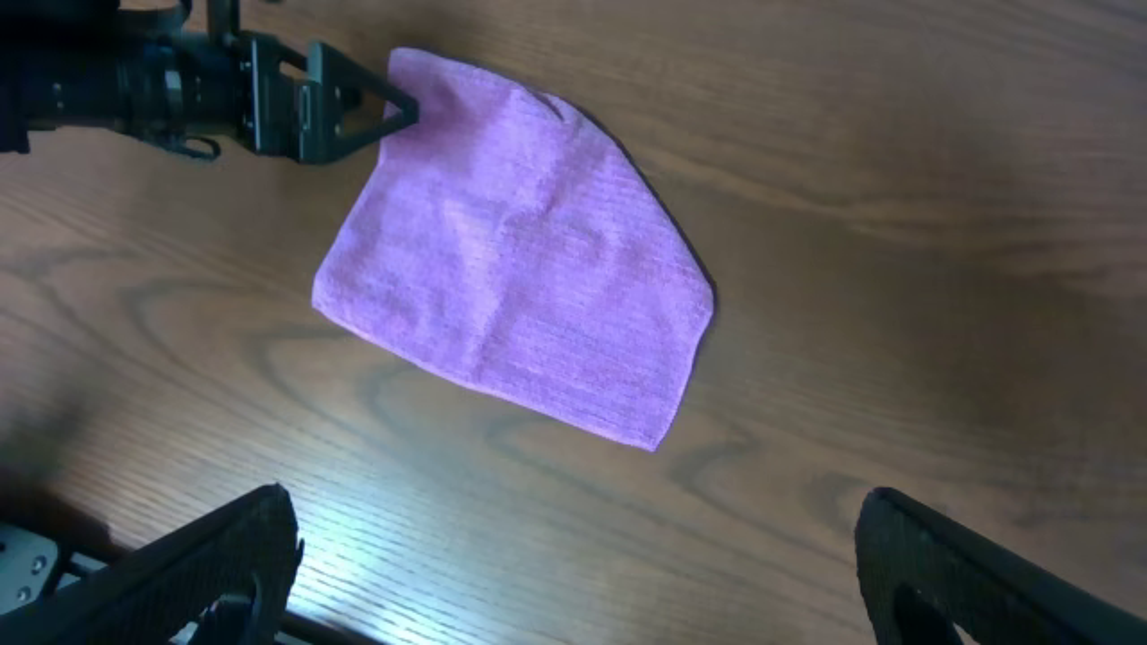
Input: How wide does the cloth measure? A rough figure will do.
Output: Roughly 279 mm.
